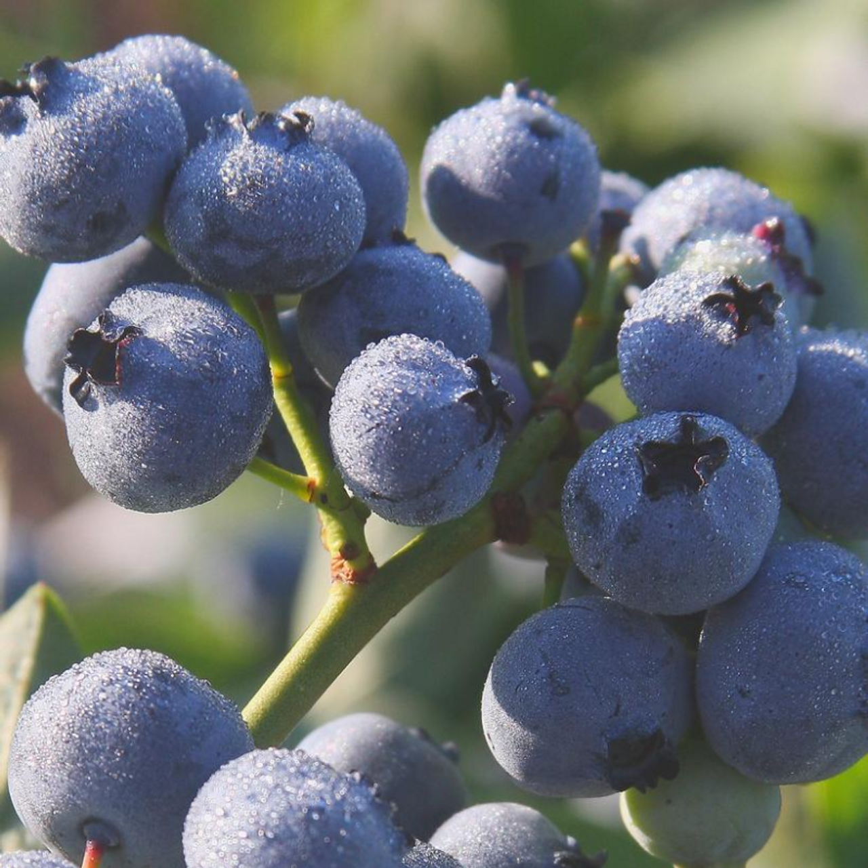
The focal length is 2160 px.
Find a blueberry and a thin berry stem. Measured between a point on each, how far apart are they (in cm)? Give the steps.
Blueberry: pixel (166, 399), depth ~ 13.5 cm
Thin berry stem: pixel (315, 460), depth ~ 14.6 cm
Difference across the image ~ 1.0 cm
Depth difference = 14.6 - 13.5 = 1.1 cm
Straight-line distance = sqrt(difference across the image**2 + depth difference**2) = sqrt(1.0**2 + 1.1**2) = 1.5 cm
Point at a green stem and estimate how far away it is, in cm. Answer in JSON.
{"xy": [519, 323], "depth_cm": 15.9}
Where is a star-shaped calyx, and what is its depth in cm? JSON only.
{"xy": [98, 354], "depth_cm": 13.5}
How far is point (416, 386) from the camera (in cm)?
13.2
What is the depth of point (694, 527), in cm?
13.6
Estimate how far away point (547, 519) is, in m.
0.152
